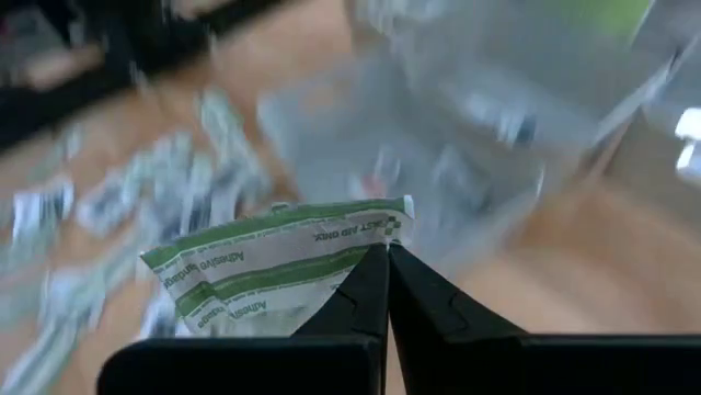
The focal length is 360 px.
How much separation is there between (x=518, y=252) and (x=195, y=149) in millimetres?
334

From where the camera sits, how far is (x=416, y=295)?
0.072m

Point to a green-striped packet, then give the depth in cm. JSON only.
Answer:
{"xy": [268, 263], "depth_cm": 11.0}

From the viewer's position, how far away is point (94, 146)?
0.405 m

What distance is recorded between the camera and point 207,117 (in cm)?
41.4

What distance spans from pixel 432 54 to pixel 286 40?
22.4cm

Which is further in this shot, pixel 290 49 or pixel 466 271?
pixel 290 49

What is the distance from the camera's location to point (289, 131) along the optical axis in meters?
0.321

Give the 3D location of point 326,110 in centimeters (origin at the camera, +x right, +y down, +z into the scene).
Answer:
(-2.8, -8.1, 33.2)

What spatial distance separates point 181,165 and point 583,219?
0.383m

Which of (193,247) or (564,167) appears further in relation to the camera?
(564,167)

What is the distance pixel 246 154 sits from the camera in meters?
0.372

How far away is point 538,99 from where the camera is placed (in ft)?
1.216

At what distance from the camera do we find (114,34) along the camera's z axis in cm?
45.5

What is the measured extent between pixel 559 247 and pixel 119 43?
1.838 feet

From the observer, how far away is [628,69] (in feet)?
0.972

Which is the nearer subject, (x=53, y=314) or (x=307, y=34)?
(x=53, y=314)

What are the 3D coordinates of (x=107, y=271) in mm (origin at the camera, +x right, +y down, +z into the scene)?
(-217, 65, 305)
